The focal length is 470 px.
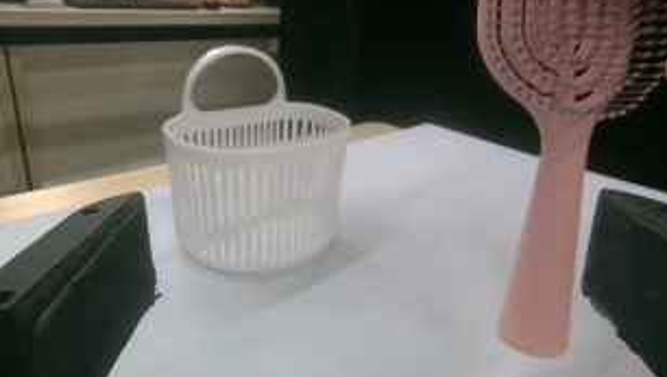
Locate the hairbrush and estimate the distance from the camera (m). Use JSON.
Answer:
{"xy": [556, 138], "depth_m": 0.204}

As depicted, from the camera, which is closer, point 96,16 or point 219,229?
point 219,229

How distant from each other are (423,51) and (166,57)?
2.654 feet

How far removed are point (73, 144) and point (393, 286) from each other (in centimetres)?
139.4

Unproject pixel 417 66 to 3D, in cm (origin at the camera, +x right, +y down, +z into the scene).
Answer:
(25.0, -36.7, 142.0)

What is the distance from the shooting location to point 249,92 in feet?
5.57

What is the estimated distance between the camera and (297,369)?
0.830 ft

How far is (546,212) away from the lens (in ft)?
0.70

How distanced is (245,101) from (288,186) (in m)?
1.46

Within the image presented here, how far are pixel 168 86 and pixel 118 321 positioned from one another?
159.1 centimetres

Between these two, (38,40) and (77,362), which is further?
(38,40)

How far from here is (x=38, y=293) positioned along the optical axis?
5.9 centimetres

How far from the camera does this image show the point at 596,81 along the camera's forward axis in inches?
7.60

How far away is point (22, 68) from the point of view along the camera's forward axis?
4.108 ft

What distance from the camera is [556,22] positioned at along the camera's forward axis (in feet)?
0.62

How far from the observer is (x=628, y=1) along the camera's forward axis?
183 millimetres

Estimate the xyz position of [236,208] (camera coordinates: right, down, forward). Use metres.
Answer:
(-0.062, 0.012, 0.299)

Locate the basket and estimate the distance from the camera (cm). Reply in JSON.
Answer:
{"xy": [258, 186], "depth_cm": 29.3}

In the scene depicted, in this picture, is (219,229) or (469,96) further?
(469,96)
